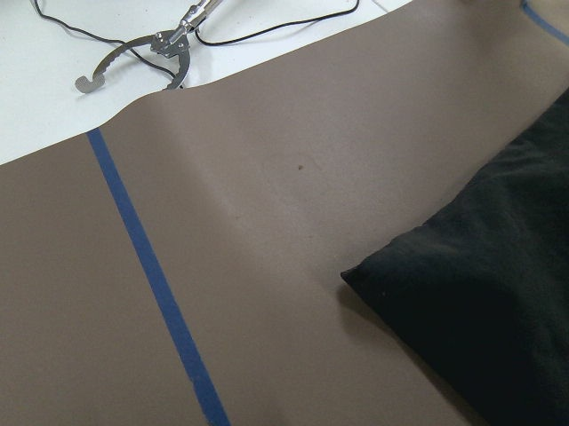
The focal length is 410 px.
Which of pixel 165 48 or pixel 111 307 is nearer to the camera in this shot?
pixel 111 307

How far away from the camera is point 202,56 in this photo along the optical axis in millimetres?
533

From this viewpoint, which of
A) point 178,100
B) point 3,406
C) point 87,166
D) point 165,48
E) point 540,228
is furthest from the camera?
point 165,48

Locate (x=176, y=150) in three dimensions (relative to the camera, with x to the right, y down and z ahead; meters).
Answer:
(-0.081, -0.049, 0.310)

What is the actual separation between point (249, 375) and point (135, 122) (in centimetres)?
21.5

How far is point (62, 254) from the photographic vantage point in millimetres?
267

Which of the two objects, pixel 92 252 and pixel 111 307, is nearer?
pixel 111 307

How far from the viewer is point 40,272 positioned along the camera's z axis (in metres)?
0.261

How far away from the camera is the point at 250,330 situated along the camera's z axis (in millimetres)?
237

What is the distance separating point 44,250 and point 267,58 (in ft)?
1.218

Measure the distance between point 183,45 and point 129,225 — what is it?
314mm

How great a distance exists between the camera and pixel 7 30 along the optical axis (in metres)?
0.578

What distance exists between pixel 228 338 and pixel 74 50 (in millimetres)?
494

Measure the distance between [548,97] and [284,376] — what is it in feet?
0.977

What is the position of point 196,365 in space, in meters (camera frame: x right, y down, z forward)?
(-0.049, 0.083, 0.228)

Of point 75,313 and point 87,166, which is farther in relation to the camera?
point 87,166

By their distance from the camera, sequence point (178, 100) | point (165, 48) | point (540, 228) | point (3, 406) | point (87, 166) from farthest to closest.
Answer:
point (165, 48)
point (178, 100)
point (87, 166)
point (540, 228)
point (3, 406)

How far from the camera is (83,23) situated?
22.88 inches

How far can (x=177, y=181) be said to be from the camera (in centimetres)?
29.5

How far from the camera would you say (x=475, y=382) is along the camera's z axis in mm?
216

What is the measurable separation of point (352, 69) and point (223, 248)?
0.196 metres

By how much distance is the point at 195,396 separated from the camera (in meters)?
0.219

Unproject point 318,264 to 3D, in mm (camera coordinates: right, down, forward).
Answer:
(21, 30, 258)
